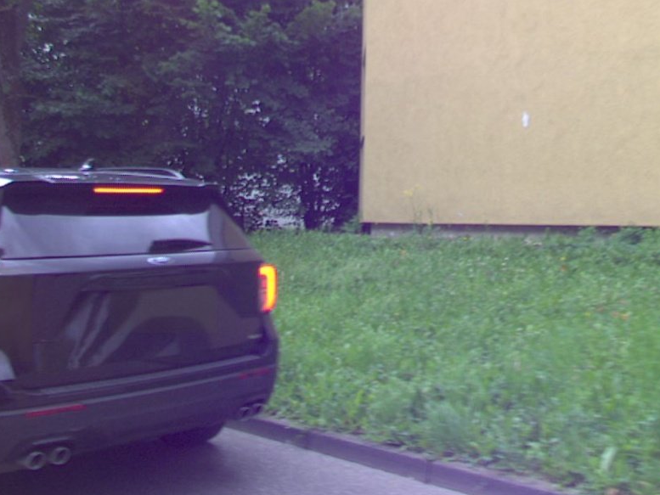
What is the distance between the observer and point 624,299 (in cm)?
648

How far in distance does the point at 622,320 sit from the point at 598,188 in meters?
3.31

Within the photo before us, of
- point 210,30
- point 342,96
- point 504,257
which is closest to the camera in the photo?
point 504,257

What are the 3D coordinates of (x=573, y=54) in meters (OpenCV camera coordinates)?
(2.80, -2.15, 9.40)

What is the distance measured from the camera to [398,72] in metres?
11.4

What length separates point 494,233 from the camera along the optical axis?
10.4 m

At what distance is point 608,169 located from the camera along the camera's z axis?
9123 mm

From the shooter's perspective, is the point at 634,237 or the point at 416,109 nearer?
the point at 634,237

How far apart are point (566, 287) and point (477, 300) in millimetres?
837

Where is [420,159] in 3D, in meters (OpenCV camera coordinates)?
(1.22, -1.15, 11.17)

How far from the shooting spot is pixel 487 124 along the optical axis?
406 inches

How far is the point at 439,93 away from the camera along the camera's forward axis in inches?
429

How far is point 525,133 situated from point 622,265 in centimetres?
245

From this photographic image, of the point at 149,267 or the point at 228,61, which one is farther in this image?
the point at 228,61

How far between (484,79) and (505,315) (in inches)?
174

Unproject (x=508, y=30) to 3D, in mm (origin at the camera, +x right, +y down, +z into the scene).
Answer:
(2183, -2572, 10083)

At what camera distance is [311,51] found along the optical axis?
1518cm

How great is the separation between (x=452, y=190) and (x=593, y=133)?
2.13 m

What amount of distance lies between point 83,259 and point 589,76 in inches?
276

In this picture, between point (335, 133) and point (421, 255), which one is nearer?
point (421, 255)

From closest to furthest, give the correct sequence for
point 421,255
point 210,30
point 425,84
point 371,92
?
point 421,255
point 425,84
point 210,30
point 371,92

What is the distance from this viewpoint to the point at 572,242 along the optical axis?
28.7 feet

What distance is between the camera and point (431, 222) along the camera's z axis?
985 centimetres
